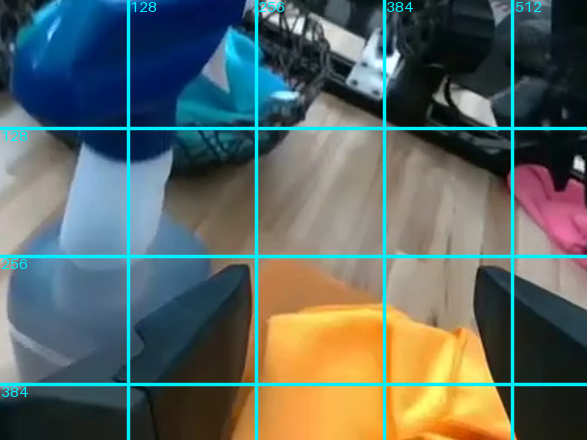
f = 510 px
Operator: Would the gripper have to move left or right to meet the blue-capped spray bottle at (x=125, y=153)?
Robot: left
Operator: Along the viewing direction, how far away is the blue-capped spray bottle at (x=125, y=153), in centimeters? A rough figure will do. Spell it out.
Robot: eighteen centimetres
